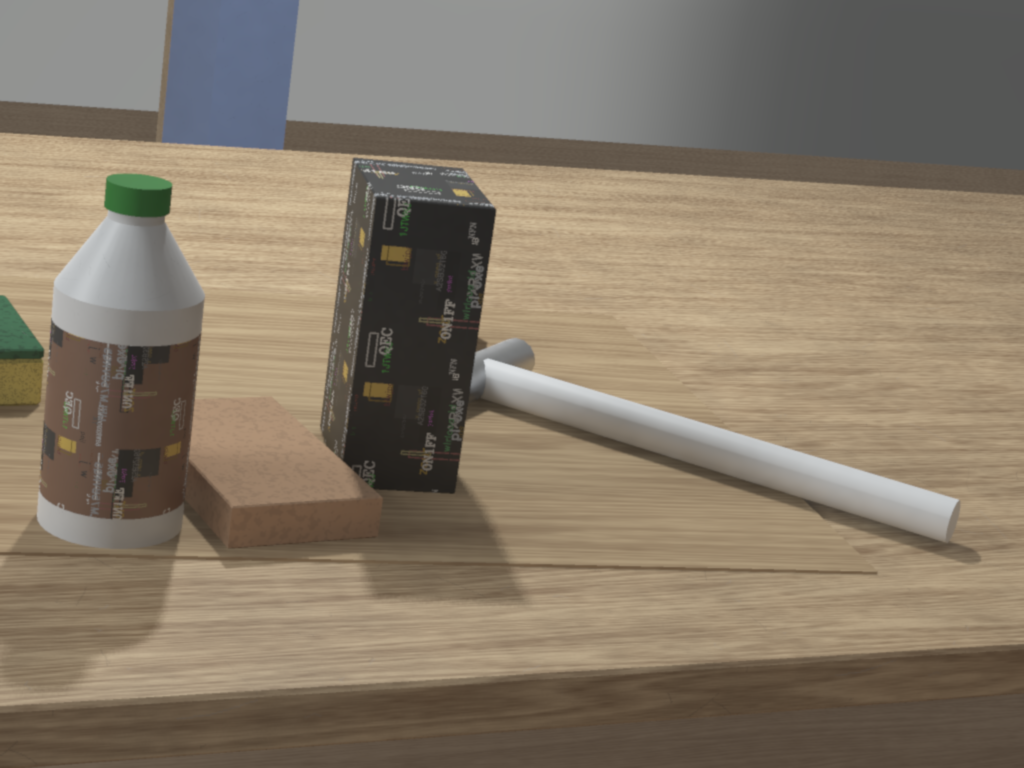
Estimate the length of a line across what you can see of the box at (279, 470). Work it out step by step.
Physical span: about 8.3 cm
Endpoints: (187, 474), (350, 468)
Span in pixels = sqrt((350 - 187)^2 + (474 - 468)^2) = 163 px
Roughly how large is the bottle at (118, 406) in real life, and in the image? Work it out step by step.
Physical span: about 17.4 cm
Endpoints: (105, 547), (140, 174)
Span in pixels = sqrt((140 - 105)^2 + (547 - 174)^2) = 375 px
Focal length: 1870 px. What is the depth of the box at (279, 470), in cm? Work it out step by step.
Depth = focal length * physical span / span in pixels = 1870 * 8.3 / 163 = 95.2 cm
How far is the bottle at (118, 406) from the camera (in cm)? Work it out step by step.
Depth = focal length * physical span / span in pixels = 1870 * 17.4 / 375 = 86.8 cm
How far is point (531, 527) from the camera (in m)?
0.978
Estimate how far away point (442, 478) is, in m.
1.002
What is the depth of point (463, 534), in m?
0.956
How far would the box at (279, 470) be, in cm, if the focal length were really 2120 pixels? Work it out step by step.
Depth = focal length * physical span / span in pixels = 2120 * 8.3 / 163 = 108.0 cm
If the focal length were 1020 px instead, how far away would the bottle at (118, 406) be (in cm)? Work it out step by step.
Depth = focal length * physical span / span in pixels = 1020 * 17.4 / 375 = 47.3 cm
